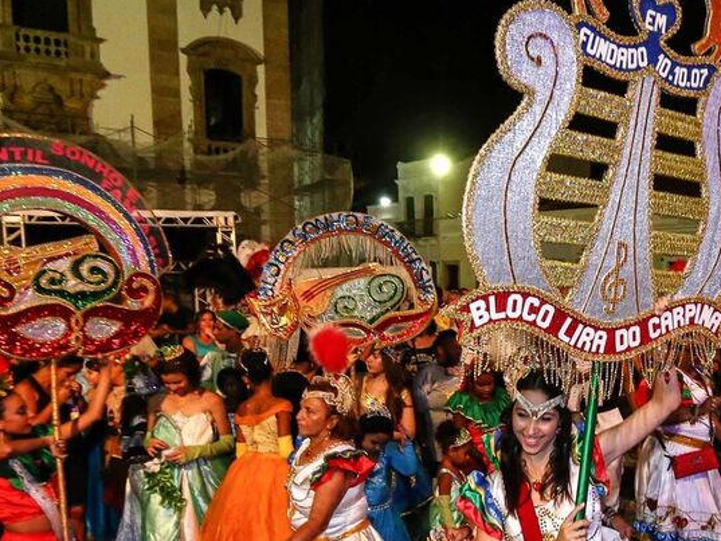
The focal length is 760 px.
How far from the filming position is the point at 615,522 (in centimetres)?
420

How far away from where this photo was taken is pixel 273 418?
17.9 feet

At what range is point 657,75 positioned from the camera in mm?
3002

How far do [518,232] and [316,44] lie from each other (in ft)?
85.3

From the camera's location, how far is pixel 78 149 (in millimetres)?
5498

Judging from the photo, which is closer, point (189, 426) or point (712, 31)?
point (712, 31)

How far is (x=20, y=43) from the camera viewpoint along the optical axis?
69.1 feet

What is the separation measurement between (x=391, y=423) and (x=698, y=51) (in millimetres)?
2934

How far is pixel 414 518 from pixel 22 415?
319cm

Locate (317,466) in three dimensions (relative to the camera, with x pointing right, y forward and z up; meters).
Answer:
(-0.22, 3.97, -1.03)

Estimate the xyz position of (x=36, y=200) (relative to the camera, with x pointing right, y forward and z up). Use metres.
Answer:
(-2.05, 5.41, 0.42)

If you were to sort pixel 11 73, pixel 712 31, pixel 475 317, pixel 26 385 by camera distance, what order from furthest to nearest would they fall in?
1. pixel 11 73
2. pixel 26 385
3. pixel 712 31
4. pixel 475 317

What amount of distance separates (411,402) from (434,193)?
34.0 meters

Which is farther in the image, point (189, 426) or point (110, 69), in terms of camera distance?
point (110, 69)

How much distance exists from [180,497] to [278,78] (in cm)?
1961

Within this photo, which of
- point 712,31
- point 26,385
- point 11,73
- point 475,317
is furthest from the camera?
point 11,73

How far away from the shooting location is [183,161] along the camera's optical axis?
21.5 metres

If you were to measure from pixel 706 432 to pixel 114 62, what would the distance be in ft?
65.7

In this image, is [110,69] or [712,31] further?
[110,69]

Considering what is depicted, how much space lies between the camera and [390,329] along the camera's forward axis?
18.9 feet

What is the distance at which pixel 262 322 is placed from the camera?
258 inches

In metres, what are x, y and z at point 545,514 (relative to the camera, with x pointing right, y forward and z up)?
(0.74, 2.91, -0.98)

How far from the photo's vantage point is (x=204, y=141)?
2275cm
